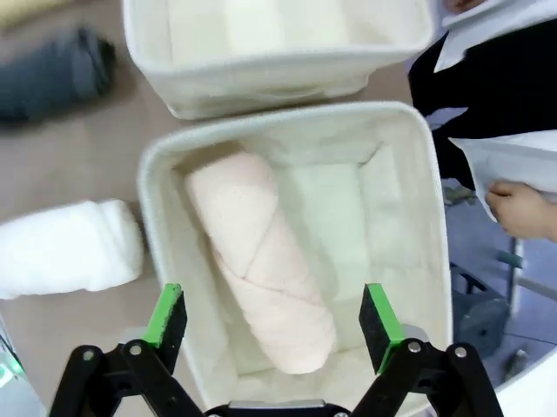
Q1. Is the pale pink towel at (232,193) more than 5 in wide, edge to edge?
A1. no

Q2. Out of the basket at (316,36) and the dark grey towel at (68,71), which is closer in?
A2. dark grey towel

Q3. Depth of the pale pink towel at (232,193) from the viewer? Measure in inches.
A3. 9.6

